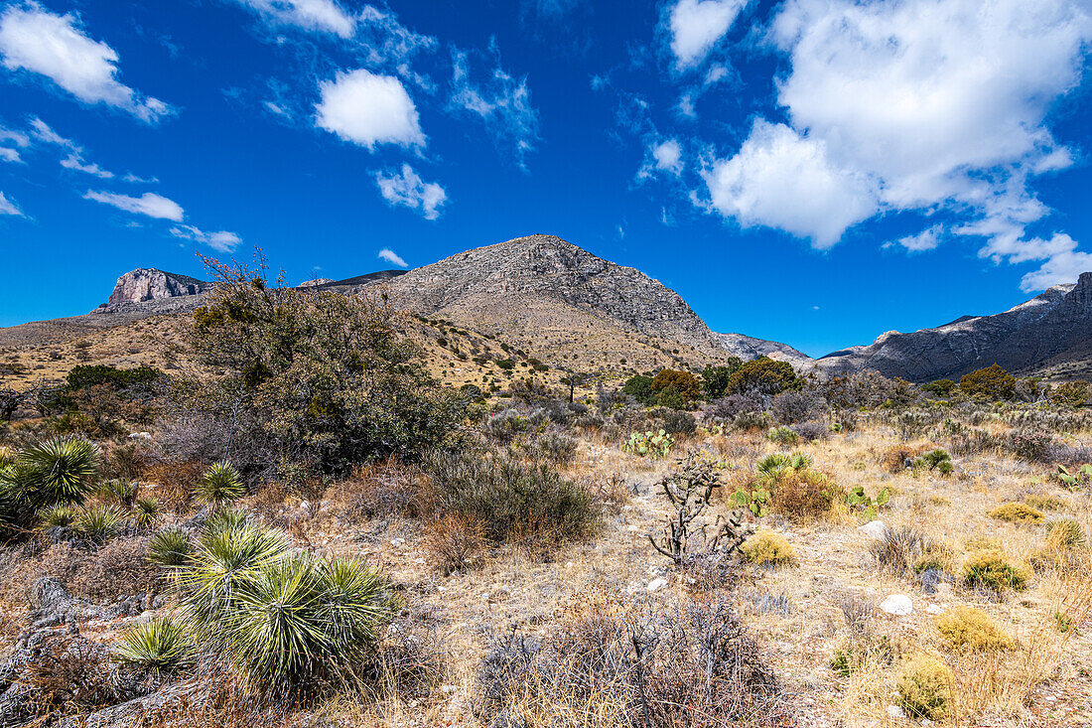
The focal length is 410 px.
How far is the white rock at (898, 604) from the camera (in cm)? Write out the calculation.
Edge pixels: (880, 604), (913, 607)
Actual span ≈ 29.6 cm
Apparent span = √((913 − 880)² + (607 − 604)²) = 33 px
Distance = focal length × actual span / apparent span = 410 × 29.6 / 33 = 367.8 cm
